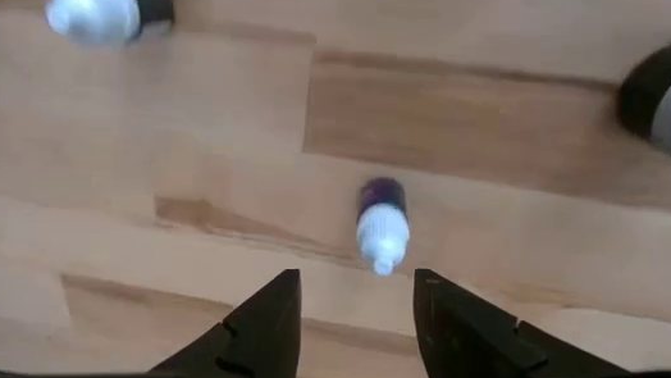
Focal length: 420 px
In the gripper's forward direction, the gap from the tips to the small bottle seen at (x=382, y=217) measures 3.5 cm.
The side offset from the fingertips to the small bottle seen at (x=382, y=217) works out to 1.1 cm to the right.
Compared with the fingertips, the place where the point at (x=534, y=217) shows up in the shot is higher.
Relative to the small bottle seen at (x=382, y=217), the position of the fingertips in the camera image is lower.
